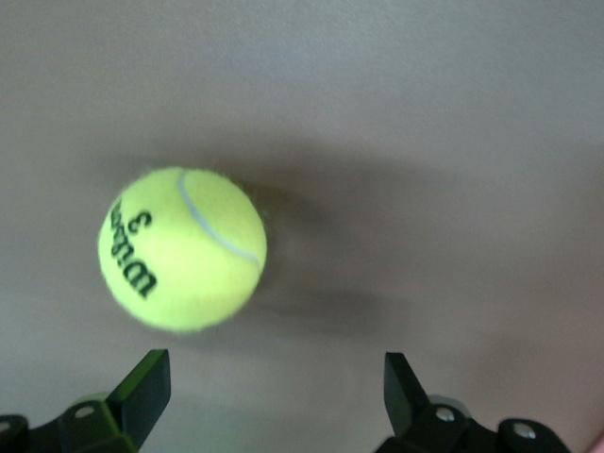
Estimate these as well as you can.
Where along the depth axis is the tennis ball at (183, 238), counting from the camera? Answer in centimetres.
12.2 centimetres

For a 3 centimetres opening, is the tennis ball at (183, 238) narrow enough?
no

